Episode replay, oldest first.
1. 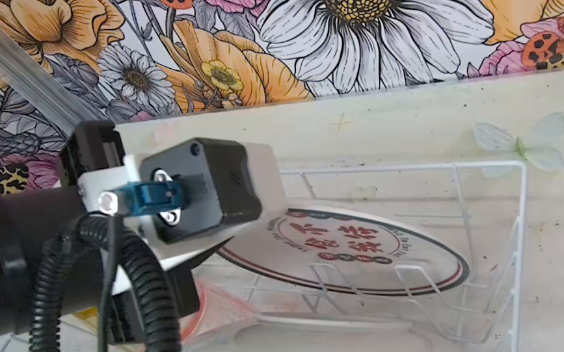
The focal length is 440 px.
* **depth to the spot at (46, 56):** 889 mm
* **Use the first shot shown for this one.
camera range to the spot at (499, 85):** 506 mm
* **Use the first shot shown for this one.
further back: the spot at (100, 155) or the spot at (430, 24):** the spot at (430, 24)
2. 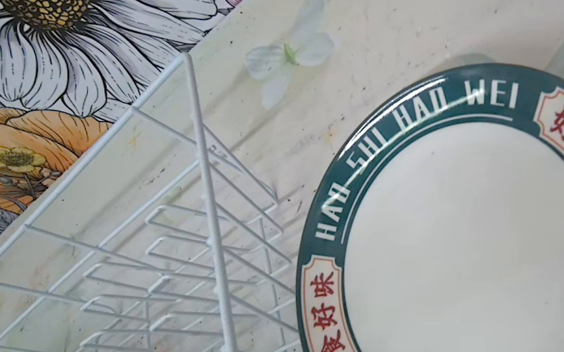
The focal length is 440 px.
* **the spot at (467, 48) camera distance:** 283 mm
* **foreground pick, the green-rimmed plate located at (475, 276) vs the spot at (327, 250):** the green-rimmed plate located at (475, 276)
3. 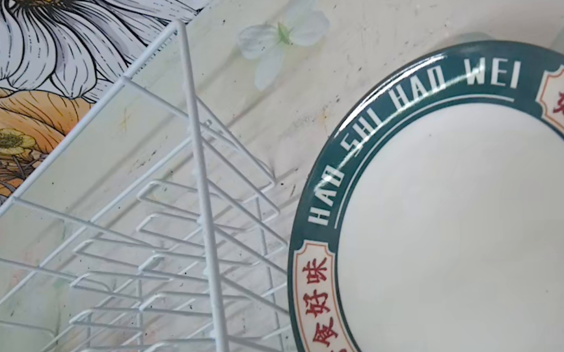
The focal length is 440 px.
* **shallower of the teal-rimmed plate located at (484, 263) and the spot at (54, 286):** the teal-rimmed plate located at (484, 263)
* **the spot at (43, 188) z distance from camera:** 701 mm
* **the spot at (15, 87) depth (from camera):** 647 mm
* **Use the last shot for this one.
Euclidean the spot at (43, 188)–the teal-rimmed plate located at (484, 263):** 640 mm
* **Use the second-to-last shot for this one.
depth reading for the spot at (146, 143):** 570 mm
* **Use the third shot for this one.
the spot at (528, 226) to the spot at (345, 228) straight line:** 110 mm
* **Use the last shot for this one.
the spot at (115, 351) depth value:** 457 mm
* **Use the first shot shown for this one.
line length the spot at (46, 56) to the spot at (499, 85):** 747 mm
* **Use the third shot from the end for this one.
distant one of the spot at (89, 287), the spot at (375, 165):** the spot at (375, 165)
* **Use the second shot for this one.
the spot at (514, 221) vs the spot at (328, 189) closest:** the spot at (514, 221)
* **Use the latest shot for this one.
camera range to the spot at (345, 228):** 265 mm
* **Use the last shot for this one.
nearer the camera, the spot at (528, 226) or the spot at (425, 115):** the spot at (528, 226)
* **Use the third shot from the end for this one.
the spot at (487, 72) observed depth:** 550 mm
